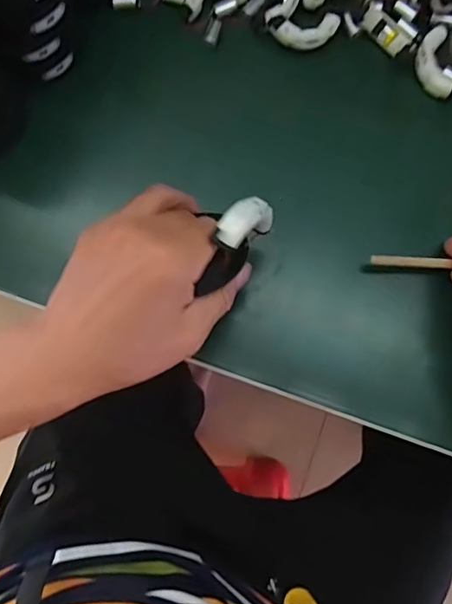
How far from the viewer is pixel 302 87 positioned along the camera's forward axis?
0.435 metres

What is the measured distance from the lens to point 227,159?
475 millimetres

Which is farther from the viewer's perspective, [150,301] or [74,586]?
[74,586]

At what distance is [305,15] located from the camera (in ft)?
1.366

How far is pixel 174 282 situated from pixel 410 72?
268 mm

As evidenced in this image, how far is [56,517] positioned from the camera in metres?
0.491

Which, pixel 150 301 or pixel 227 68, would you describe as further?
pixel 227 68

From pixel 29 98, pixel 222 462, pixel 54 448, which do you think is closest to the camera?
pixel 29 98

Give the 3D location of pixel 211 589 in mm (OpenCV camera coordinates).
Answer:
(-12, 242, 439)

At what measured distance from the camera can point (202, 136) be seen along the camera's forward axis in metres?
0.462

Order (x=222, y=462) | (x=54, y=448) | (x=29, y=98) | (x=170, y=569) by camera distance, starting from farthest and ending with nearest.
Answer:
(x=222, y=462) → (x=54, y=448) → (x=170, y=569) → (x=29, y=98)

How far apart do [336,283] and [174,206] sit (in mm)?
131

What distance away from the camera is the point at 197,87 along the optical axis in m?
0.441

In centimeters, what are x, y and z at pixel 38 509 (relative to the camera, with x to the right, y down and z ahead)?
(-18.0, 19.9, 50.0)

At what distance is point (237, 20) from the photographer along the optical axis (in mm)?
412

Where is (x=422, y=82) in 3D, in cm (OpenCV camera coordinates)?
(15.2, -16.9, 39.8)

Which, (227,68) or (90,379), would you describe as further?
(227,68)

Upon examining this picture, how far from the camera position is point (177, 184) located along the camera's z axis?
19.02 inches

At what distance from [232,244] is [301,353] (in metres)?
0.110

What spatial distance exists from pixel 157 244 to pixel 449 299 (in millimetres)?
210

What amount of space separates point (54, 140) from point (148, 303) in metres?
0.228

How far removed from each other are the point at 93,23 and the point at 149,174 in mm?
127

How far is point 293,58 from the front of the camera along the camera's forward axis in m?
0.424
